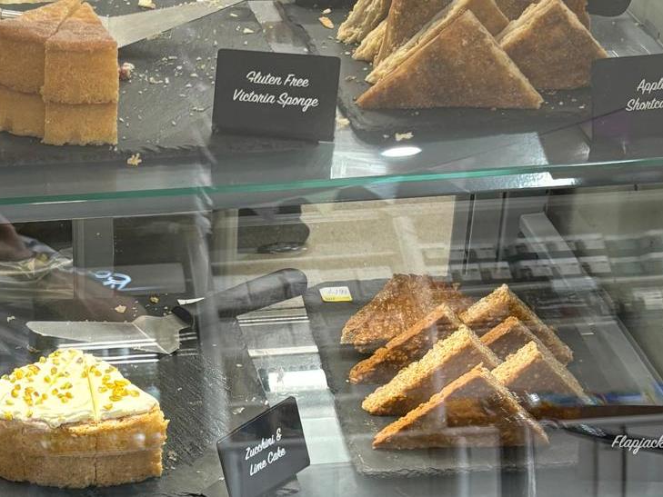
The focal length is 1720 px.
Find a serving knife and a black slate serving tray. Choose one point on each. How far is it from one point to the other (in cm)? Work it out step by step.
Serving knife: pixel (172, 322), depth ≈ 133.3 cm
Black slate serving tray: pixel (436, 457), depth ≈ 124.9 cm
Gap in the image plane ≈ 21.2 cm
Depth gap = 133.3 − 124.9 = 8.4 cm
Total distance = √(gap in the image plane² + depth gap²) = √(21.2² + 8.4²) = 22.8 cm
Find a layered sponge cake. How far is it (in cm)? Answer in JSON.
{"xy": [63, 424], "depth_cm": 121.4}
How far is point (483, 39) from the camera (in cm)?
111.3
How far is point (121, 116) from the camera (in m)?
1.080
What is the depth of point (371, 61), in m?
1.139
